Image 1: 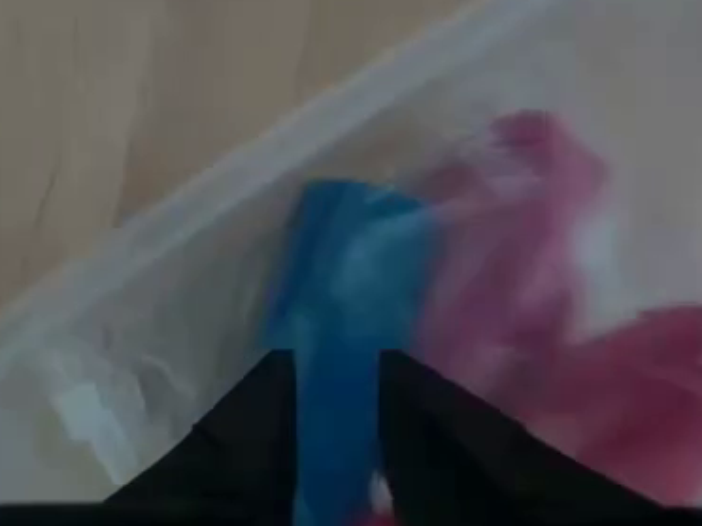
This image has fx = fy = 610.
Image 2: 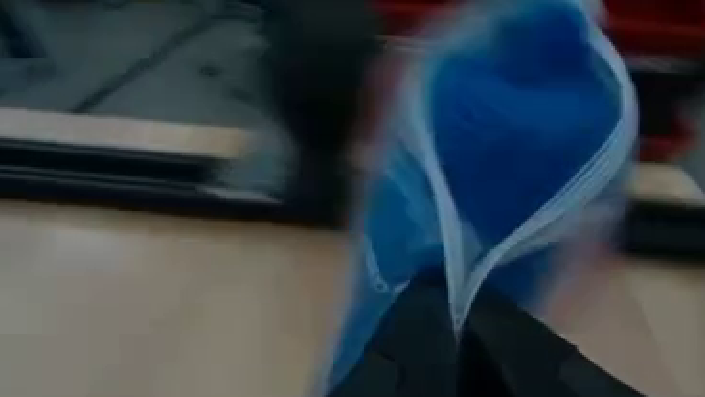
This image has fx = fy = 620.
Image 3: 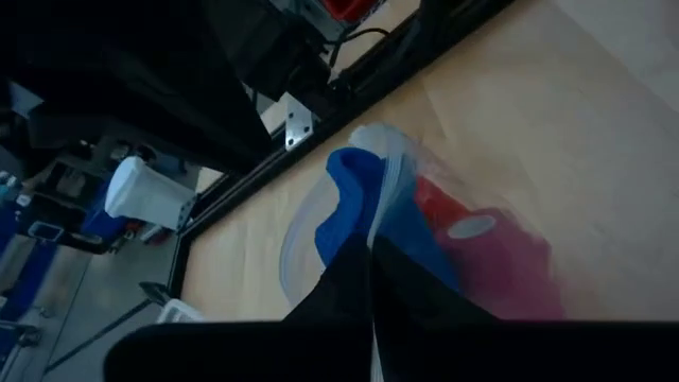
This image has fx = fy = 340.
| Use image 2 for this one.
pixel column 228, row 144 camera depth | 0.623 m |
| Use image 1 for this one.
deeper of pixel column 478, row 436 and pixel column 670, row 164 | Pixel column 670, row 164 |
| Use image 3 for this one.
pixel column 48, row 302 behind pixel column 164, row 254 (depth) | 0.850 m |
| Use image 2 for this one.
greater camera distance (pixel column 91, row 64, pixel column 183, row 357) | Pixel column 91, row 64 |
